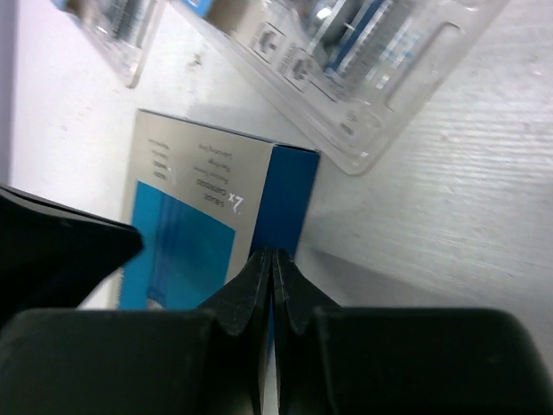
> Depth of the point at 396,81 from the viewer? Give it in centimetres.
13.7 cm
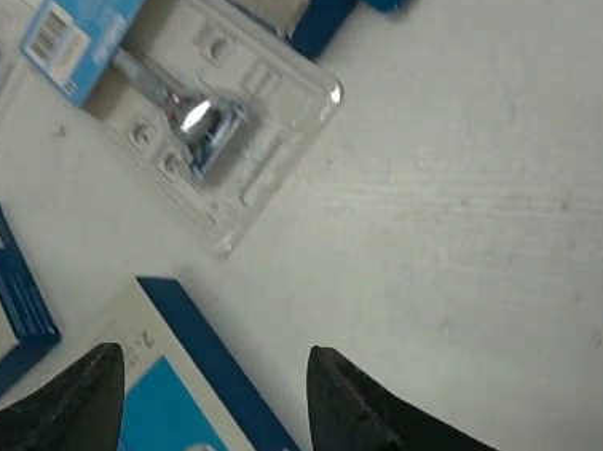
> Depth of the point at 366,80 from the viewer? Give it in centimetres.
29.1 cm
